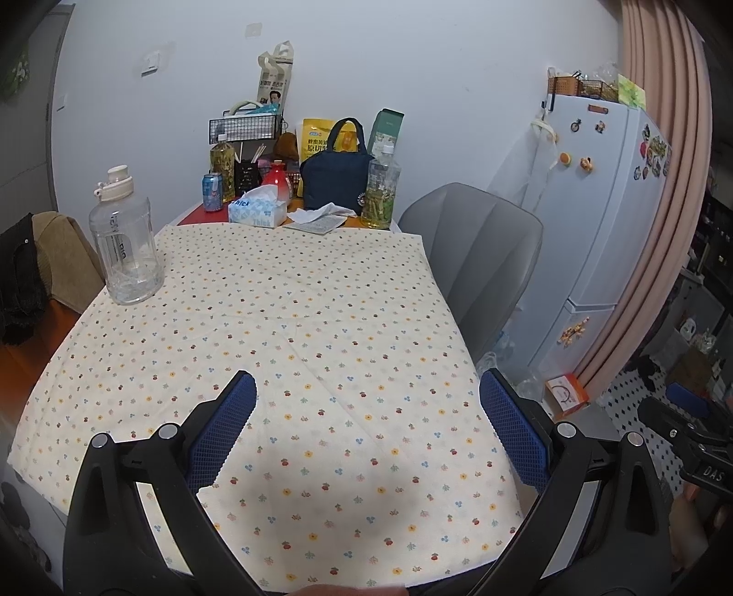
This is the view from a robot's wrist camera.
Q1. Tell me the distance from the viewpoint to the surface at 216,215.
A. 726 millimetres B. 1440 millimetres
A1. A.

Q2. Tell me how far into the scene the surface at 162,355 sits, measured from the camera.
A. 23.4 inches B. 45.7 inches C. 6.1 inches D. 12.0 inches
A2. D.

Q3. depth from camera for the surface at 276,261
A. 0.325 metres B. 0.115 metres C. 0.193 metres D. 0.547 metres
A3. D.

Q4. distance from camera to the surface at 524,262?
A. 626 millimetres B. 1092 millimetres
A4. A.

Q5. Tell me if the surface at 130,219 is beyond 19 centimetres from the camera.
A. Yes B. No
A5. A.

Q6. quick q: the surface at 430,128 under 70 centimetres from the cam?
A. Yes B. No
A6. B.

